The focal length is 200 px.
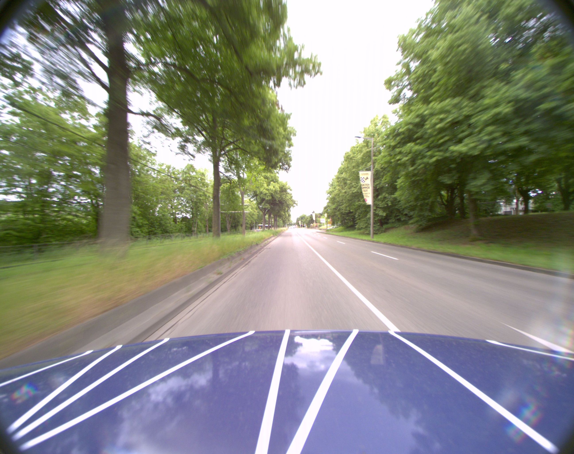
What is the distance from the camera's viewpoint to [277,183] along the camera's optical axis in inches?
1288

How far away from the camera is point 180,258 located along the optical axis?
18.5ft

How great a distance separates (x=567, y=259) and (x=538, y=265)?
2169 millimetres

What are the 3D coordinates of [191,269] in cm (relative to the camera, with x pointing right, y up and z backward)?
(-300, -124, -626)

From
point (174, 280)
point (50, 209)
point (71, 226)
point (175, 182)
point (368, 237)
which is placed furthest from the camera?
point (175, 182)

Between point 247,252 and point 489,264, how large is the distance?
1117 cm

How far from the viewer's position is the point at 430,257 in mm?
10879

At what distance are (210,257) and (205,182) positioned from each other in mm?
33728

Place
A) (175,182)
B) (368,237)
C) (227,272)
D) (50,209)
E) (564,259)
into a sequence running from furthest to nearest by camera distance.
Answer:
(175,182), (368,237), (50,209), (564,259), (227,272)

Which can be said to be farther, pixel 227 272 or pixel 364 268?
pixel 364 268

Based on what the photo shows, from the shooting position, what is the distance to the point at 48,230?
14.9 meters

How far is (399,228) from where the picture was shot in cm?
2522

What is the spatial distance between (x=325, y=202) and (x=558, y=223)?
1844 inches

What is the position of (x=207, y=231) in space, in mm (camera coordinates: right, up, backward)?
(-18476, -624, -45934)

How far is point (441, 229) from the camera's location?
60.7 ft

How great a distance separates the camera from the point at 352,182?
1099 inches

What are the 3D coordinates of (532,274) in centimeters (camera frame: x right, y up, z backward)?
(811, -151, -668)

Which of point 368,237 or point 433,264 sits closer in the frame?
point 433,264

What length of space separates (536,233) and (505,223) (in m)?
3.28

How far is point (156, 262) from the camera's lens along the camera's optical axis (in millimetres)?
4944

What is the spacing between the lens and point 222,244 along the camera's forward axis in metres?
9.13

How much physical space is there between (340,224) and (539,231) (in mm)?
39864

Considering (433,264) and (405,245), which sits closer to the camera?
(433,264)
